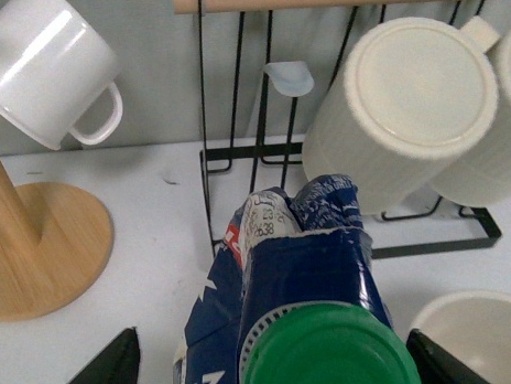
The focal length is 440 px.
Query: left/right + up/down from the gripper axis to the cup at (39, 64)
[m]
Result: Go 0.104 m left and 0.035 m up.
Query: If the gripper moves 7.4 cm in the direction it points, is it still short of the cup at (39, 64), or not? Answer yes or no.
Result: yes
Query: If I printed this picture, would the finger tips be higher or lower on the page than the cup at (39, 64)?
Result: The finger tips are lower in the picture.
